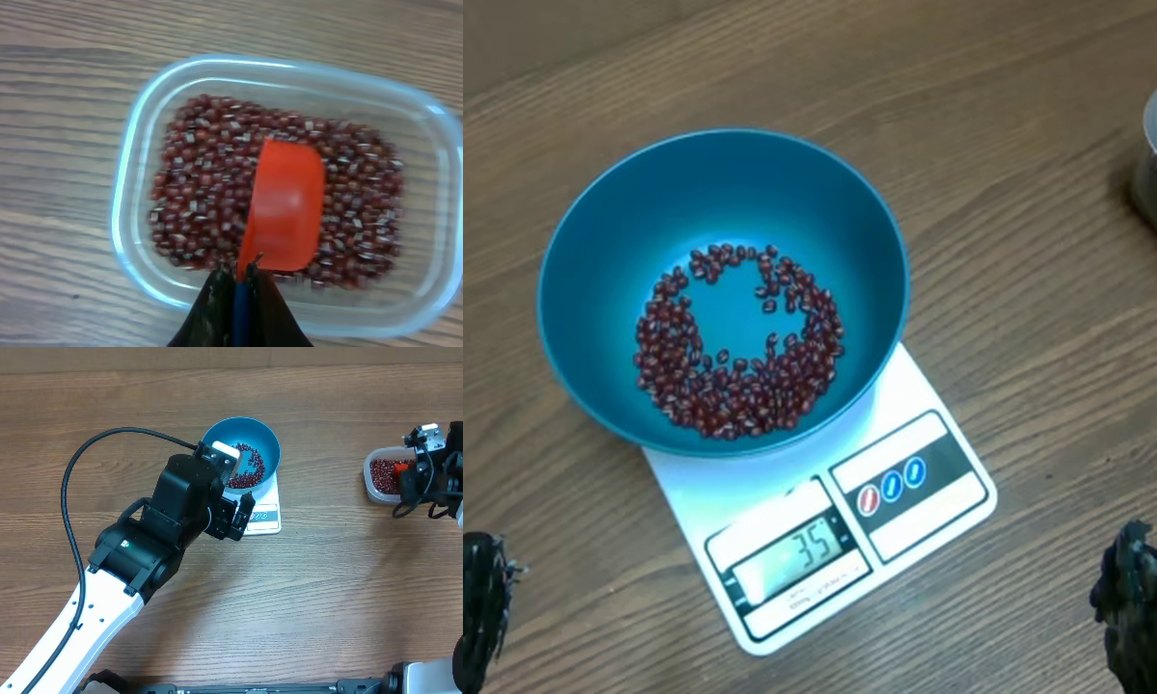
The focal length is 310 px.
- From where this photo was taken, how far away is the red scoop near x=281, y=206 (meters)? A rough figure will do. Leave out the unit.
= 0.13
- Can you tell if the spot at x=427, y=235 is closer to the camera than the spot at x=328, y=233? (Y/N)
= N
- How do the spot at x=130, y=65 and the spot at x=222, y=133 compare, which is closer to the camera?
= spot at x=222, y=133
- The spot at x=461, y=115 and the spot at x=182, y=89: which is further from the camera?
= spot at x=461, y=115
- How far apart, point to point, are the spot at x=222, y=133 and the red scoop near x=281, y=206 (meters)? A rough figure will do. Leave out the unit.
= 0.06
- What's the distance from my viewpoint to the spot at x=135, y=244 (meters)? A rough figure will do. Leave out the unit.
= 0.14
- How far from the spot at x=427, y=235 is the spot at x=328, y=233 (meters)? A rough figure will do. Leave out the unit.
= 0.09
